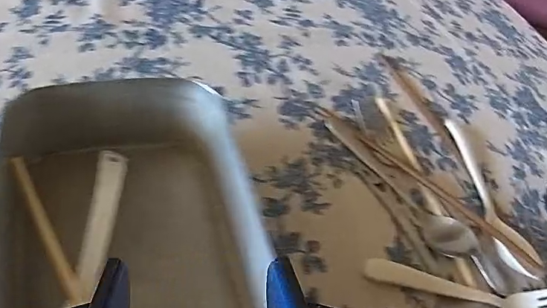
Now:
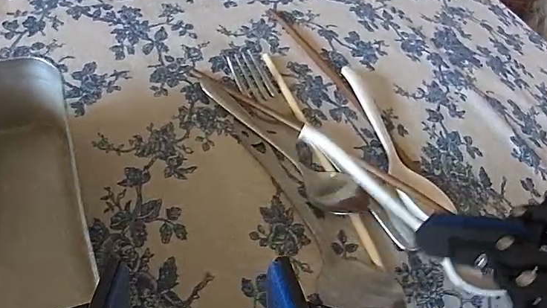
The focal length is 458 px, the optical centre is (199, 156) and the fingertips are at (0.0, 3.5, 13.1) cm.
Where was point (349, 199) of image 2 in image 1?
[468, 246]
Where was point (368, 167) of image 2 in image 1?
[470, 216]
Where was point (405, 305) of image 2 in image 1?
out of view
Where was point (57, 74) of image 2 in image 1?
[216, 101]
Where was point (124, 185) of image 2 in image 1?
[265, 215]
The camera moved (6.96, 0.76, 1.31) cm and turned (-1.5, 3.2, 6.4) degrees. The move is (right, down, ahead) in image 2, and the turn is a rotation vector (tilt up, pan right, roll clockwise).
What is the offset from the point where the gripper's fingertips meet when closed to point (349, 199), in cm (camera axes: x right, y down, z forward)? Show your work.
Match in image 1: (468, 246)
Lens distortion: too large to triangulate
Depth by eye ≈ 25.6 cm
Right of the camera ≈ 8.7 cm
Down from the camera ≈ 2.5 cm
Offset = (right, down, depth) − fingertips = (8.7, 2.5, 25.6) − (0.0, 3.5, 13.1) = (8.7, -1.0, 12.5) cm
Between the fingers? no
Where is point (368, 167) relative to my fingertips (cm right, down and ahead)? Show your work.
Match in image 1: (470, 216)
Lens distortion: too large to triangulate
Depth by eye ≈ 25.7 cm
Right of the camera ≈ 9.9 cm
Down from the camera ≈ 0.7 cm
Offset = (right, down, depth) − fingertips = (9.9, 0.7, 25.7) − (0.0, 3.5, 13.1) = (9.9, -2.8, 12.6) cm
Between the fingers? no
